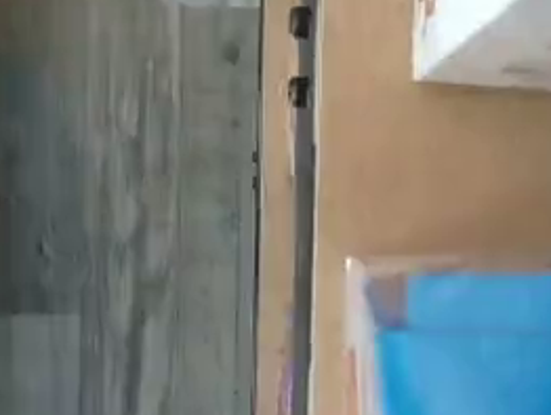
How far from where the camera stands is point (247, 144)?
3.359 ft

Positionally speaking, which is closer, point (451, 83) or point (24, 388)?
point (451, 83)

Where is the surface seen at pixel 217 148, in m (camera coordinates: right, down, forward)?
(-0.046, -0.047, 1.024)

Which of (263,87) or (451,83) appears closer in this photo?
(451,83)

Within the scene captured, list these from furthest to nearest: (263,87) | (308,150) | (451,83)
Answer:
1. (263,87)
2. (308,150)
3. (451,83)

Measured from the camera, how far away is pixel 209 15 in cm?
102.6

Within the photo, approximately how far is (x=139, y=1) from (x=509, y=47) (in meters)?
0.806

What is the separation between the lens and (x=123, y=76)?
1023 millimetres

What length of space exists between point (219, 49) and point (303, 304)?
708mm

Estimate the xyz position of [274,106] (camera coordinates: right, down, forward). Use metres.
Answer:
(-0.001, -0.076, 0.960)

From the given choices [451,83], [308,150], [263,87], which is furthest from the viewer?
[263,87]

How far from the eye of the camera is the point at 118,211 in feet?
3.347

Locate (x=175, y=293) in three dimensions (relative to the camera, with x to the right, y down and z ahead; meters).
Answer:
(-0.079, 0.068, 1.020)

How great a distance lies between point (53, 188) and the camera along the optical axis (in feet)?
3.343

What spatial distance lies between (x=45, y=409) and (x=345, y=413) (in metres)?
0.746

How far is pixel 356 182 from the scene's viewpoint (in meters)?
0.310

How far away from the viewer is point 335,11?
311 millimetres

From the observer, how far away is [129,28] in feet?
3.358

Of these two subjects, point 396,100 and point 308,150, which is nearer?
point 396,100

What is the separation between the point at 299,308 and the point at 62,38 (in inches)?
28.42

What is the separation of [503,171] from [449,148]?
1.5 centimetres

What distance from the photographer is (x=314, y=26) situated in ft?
1.069

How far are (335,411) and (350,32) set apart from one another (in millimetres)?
92
